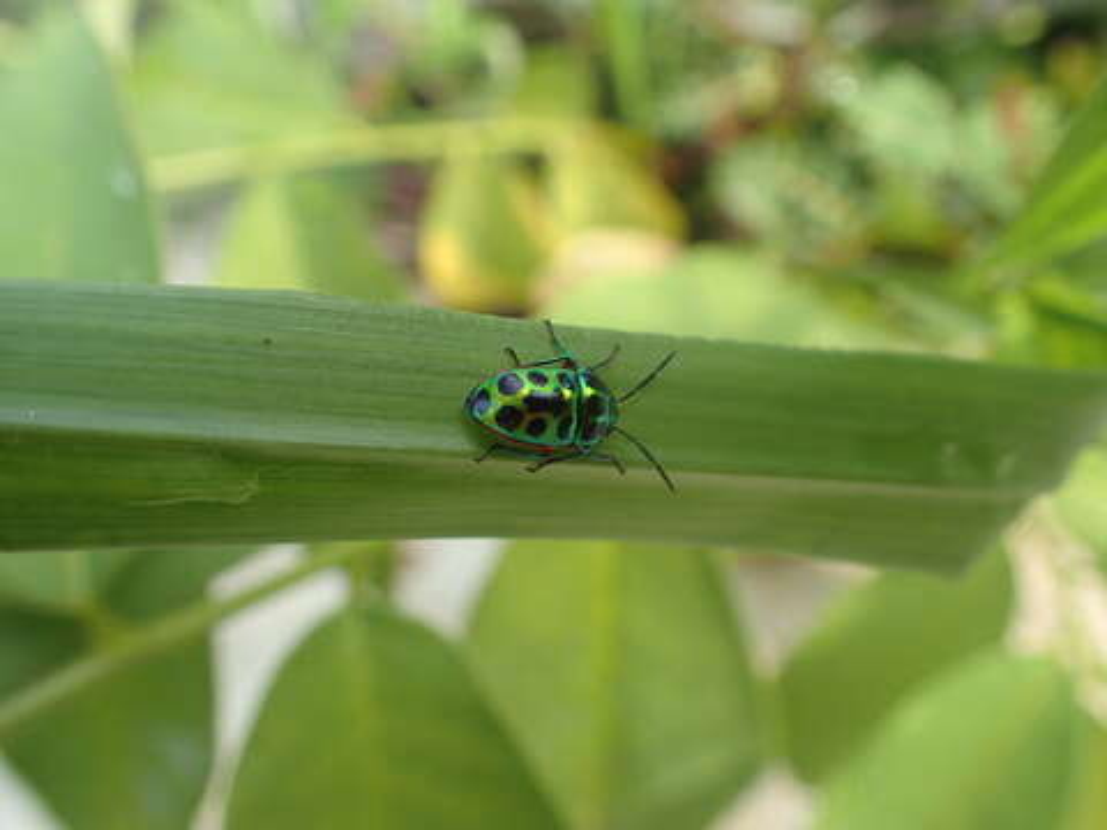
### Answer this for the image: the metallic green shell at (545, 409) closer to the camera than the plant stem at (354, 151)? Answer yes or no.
Yes.

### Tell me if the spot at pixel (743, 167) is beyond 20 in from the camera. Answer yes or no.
No.

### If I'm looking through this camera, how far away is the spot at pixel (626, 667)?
13.8 cm.

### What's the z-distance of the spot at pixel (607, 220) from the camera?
20.8 cm.

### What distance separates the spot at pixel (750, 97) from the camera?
22.1 cm.

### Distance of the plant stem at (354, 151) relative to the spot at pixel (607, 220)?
4.1 cm.

